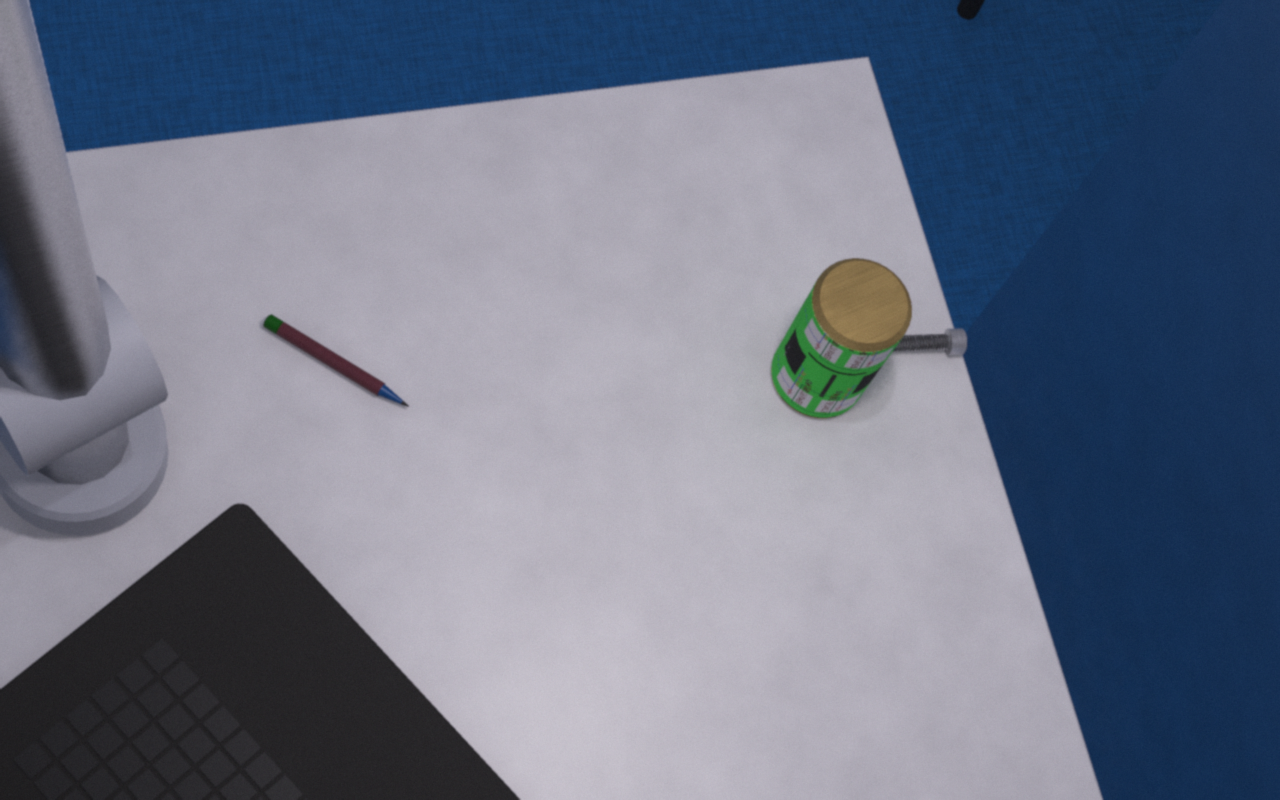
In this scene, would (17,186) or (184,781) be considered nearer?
(17,186)

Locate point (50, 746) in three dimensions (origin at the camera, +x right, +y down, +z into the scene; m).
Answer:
(-0.351, 0.206, 1.190)

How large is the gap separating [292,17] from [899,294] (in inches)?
54.84

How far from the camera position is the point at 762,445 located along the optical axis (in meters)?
1.359

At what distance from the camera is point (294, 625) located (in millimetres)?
1244

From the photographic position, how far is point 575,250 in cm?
139.1

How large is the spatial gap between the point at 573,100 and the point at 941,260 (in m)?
1.145

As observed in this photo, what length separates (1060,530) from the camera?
1998 millimetres

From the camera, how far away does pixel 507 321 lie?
1.361 meters

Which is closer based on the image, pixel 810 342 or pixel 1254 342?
pixel 810 342

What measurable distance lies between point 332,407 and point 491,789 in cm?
27.4

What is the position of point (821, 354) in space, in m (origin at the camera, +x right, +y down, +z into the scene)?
(0.117, -0.029, 1.289)

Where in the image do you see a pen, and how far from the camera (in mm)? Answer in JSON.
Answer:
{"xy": [330, 358], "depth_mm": 1318}

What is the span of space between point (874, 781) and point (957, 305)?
4.179 ft

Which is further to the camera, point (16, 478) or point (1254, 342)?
point (1254, 342)

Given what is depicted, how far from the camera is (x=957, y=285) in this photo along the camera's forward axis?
249.0cm

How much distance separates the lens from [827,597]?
52.15 inches

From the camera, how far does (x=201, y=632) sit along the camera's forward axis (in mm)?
1232
